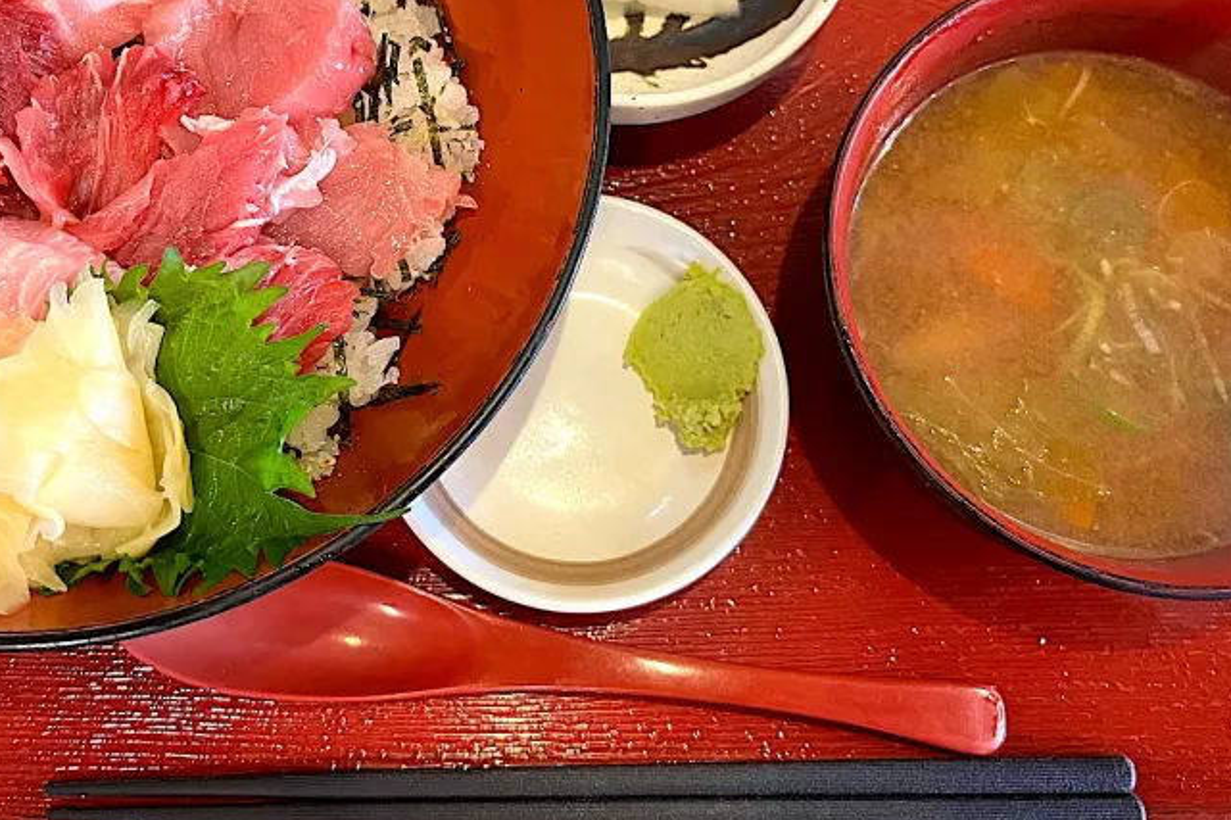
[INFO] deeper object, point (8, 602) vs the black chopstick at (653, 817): black chopstick at (653, 817)
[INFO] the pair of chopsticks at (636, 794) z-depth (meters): 0.321
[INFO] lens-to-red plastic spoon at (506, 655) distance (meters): 0.326
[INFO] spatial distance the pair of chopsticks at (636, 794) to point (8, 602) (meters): 0.129
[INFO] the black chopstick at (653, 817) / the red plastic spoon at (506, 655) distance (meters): 0.042
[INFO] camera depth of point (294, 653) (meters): 0.324
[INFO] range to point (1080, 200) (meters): 0.344
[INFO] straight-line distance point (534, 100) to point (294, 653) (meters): 0.120
